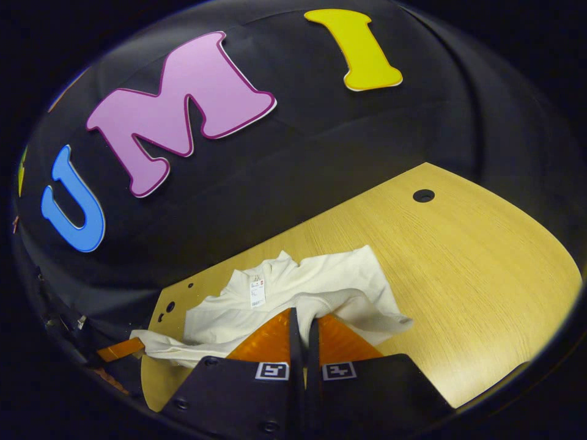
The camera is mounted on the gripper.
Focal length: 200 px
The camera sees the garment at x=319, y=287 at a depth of 330 millimeters.
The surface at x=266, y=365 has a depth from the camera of 63 millimeters.
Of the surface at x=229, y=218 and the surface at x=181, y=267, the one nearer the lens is the surface at x=229, y=218.
